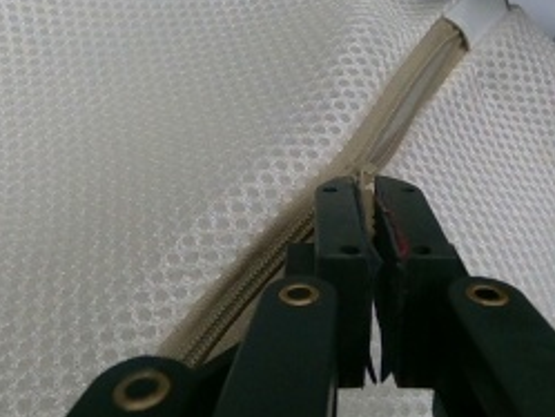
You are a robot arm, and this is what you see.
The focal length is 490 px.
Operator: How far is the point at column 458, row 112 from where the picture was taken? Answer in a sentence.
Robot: The camera depth at the point at column 458, row 112 is 17 centimetres.
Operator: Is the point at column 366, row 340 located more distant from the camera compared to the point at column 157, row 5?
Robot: no
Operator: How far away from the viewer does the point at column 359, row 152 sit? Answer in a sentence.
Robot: Looking through the camera, the point at column 359, row 152 is about 14 centimetres away.
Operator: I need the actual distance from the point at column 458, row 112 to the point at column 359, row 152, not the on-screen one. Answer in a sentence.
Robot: distance from the point at column 458, row 112 to the point at column 359, row 152 is roughly 6 centimetres
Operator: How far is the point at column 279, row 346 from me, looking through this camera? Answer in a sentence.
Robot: The camera depth at the point at column 279, row 346 is 6 centimetres.
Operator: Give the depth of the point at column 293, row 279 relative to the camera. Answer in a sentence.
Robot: The picture puts the point at column 293, row 279 at a depth of 8 centimetres.
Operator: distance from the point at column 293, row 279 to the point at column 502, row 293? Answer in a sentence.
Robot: The real-world distance between the point at column 293, row 279 and the point at column 502, row 293 is approximately 3 centimetres.
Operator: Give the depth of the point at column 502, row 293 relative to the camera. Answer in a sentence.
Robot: The point at column 502, row 293 lies at roughly 7 centimetres from the camera.
